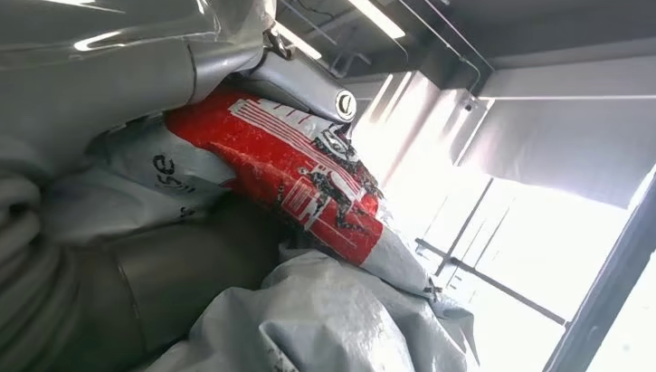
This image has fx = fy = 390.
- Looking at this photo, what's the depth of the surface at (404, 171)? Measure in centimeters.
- 338 cm
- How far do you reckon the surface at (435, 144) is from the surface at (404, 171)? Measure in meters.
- 0.35 m
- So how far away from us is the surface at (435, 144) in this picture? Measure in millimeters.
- 3324 mm
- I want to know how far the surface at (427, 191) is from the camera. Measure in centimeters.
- 339 cm
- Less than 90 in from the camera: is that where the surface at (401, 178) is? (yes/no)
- No
